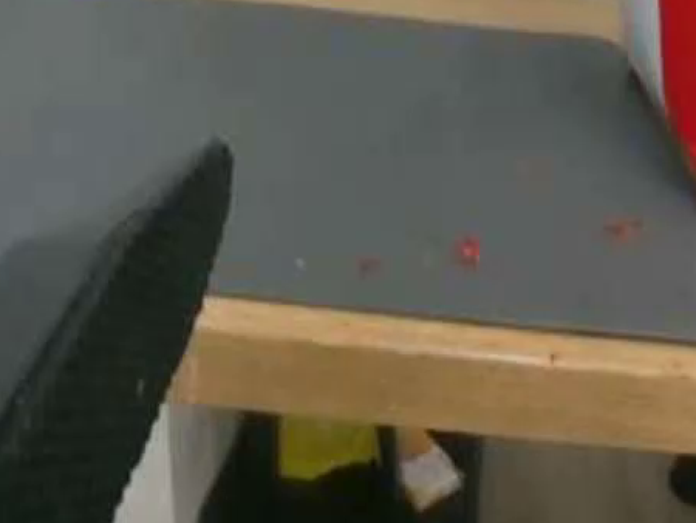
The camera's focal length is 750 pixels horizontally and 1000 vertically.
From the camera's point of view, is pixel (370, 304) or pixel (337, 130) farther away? Pixel (337, 130) is the farther one.
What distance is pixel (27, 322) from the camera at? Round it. Maybe 8 cm.
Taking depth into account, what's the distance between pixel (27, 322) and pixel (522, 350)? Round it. ~17 cm
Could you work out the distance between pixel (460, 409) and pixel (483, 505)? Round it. Approximately 123 cm.
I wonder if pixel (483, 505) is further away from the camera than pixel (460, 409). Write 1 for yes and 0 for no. 1
